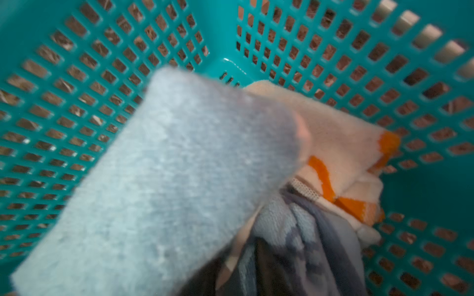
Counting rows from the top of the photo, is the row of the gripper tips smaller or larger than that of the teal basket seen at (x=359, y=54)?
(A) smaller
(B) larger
(B) larger
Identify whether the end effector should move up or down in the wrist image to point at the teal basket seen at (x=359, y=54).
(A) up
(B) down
(A) up
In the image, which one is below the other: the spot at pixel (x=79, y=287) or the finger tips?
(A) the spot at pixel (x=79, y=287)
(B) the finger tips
(A) the spot at pixel (x=79, y=287)
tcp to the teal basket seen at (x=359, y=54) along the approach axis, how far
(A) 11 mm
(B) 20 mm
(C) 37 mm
(C) 37 mm
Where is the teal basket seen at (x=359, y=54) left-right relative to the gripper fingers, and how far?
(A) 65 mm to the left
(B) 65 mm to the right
(B) 65 mm to the right
